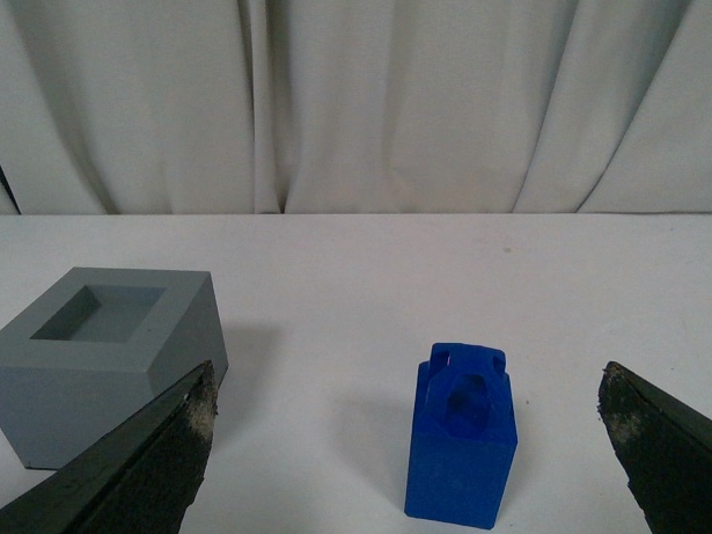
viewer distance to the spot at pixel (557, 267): 46.1 cm
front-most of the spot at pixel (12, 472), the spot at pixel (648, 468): the spot at pixel (648, 468)
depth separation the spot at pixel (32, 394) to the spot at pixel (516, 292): 19.3 cm
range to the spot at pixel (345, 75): 46.1 cm
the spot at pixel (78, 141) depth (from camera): 51.7 cm
